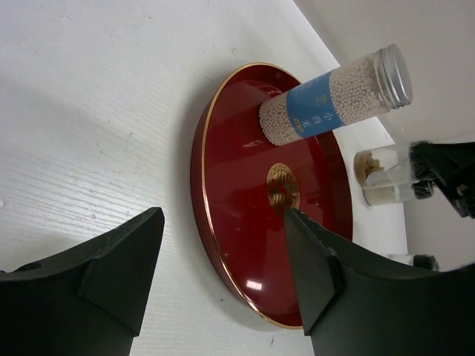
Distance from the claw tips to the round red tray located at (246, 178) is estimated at 0.161 meters.
